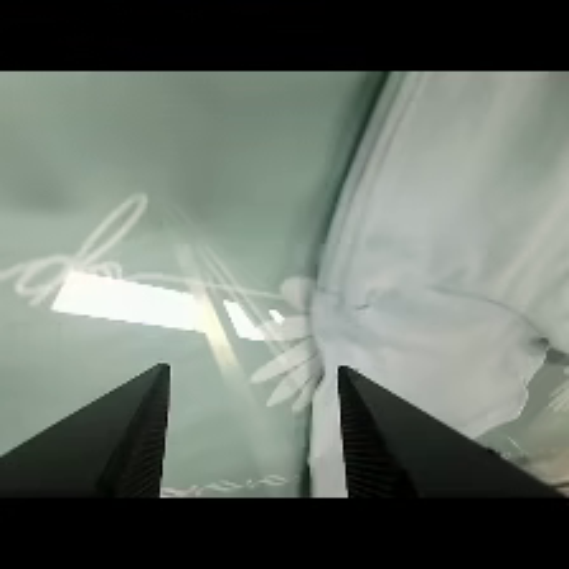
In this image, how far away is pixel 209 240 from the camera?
209 mm

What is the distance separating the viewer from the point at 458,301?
12.40 inches

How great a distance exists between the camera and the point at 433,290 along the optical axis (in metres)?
0.297

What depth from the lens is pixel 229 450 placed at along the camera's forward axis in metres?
0.293

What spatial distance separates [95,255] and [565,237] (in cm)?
26.0

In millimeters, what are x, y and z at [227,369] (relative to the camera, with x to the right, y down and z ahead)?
(-16, 31, 255)

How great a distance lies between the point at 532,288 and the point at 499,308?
0.025m

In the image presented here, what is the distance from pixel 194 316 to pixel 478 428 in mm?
289

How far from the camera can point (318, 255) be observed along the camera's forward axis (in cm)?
24.1

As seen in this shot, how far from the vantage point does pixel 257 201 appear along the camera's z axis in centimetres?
20.9

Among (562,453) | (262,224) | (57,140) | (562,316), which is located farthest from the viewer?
(562,453)

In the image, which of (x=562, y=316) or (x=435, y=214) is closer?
(x=435, y=214)

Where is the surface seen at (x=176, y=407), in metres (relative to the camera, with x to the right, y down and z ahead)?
(-0.037, 0.047, 0.254)

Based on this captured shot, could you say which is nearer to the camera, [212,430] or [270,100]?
[270,100]

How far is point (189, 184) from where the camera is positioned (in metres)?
0.191

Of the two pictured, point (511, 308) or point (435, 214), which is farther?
point (511, 308)

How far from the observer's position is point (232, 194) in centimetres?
20.2

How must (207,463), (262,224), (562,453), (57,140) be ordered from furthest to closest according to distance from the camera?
(562,453) → (207,463) → (262,224) → (57,140)

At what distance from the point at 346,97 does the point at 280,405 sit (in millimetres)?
149

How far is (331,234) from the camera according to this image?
0.237 m

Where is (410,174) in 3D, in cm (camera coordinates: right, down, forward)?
(5.7, -4.7, 24.0)

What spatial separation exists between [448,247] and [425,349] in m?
0.069

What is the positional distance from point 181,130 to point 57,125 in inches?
1.40
